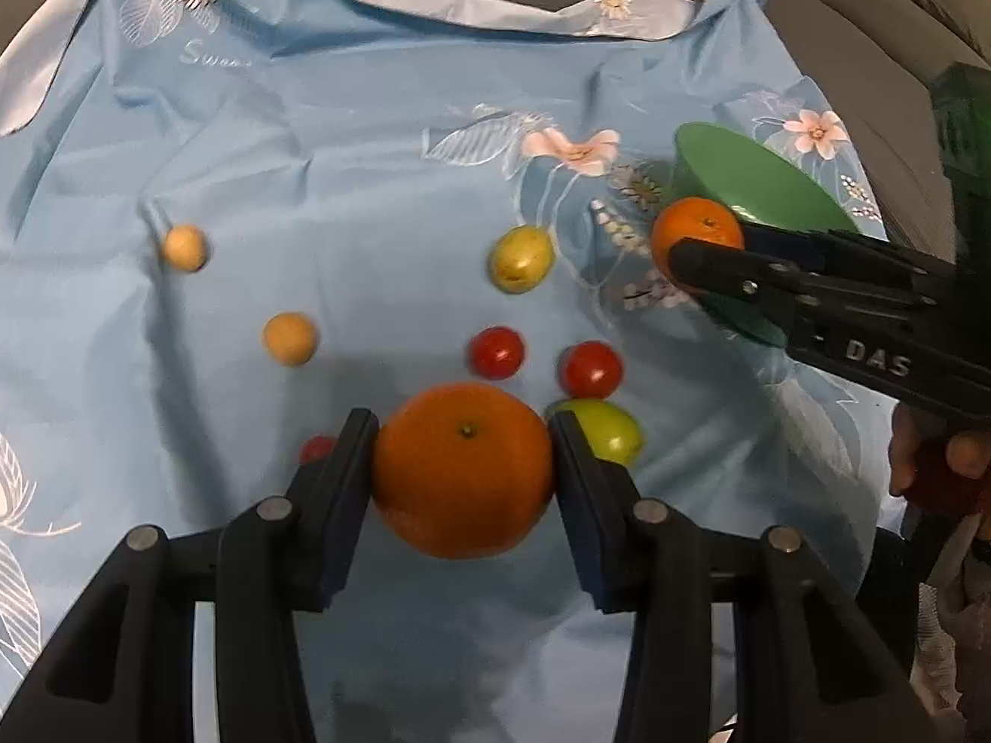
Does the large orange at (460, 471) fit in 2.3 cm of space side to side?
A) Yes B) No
B
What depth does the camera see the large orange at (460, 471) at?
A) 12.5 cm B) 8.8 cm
B
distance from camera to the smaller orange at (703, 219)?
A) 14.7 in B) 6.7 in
B
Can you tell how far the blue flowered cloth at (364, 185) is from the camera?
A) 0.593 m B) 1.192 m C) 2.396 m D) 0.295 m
D
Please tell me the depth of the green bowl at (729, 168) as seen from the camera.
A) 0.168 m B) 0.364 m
B
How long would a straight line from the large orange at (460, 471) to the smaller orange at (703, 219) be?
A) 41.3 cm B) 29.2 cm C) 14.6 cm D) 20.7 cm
C
